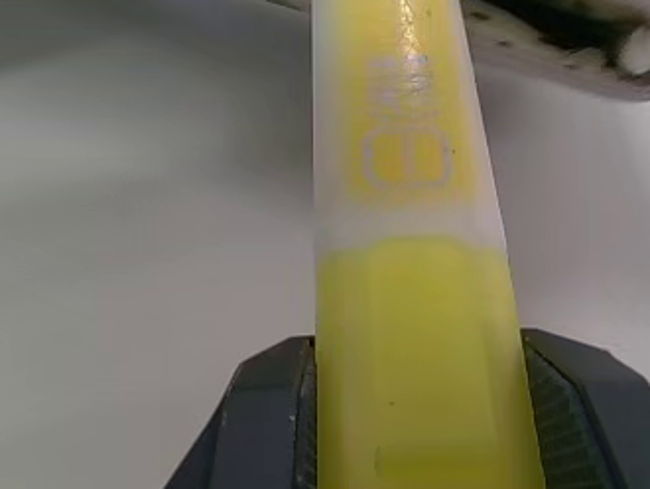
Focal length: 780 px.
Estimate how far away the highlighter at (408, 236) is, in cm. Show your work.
Real span ≈ 2.4 cm
Edge pixels: (317, 238), (502, 234)
Span in the image = sqrt((502 - 317)^2 + (238 - 234)^2) = 185 px
Distance = focal length * real span / span in the image = 780 * 2.4 / 185 = 10.1 cm
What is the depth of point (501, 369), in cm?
8.8
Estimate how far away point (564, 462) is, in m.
0.075
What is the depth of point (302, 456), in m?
0.071
